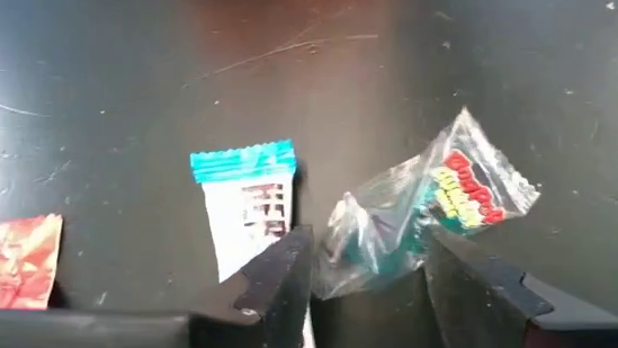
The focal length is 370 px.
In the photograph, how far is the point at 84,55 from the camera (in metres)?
0.169

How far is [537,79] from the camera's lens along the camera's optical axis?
0.124 metres

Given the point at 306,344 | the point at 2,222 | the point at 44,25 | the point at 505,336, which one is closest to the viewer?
the point at 505,336

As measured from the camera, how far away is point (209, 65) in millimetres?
154

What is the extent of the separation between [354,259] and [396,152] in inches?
1.62

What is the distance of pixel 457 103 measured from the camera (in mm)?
128

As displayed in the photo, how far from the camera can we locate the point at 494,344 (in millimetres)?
63

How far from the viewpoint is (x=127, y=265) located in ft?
0.439

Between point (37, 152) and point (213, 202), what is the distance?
9.2 cm

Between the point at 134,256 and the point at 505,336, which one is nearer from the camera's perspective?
the point at 505,336

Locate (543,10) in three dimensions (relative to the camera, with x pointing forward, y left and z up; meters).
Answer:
(0.132, -0.087, 0.061)

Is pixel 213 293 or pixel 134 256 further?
pixel 134 256

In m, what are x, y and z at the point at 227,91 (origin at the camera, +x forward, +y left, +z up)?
(0.148, 0.032, 0.033)

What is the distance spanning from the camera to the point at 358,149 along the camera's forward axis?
0.426 ft

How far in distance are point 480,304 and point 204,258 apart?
0.093 metres

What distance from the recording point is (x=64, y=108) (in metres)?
0.162

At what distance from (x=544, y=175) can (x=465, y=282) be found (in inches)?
2.54

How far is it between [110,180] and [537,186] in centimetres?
15.5

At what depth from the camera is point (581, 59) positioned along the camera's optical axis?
12.3 cm

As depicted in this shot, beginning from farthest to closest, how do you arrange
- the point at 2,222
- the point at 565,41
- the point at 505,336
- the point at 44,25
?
the point at 44,25 → the point at 2,222 → the point at 565,41 → the point at 505,336

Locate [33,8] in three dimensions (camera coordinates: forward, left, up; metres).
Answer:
(0.185, 0.136, 0.082)

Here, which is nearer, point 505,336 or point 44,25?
point 505,336

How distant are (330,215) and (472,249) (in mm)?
52
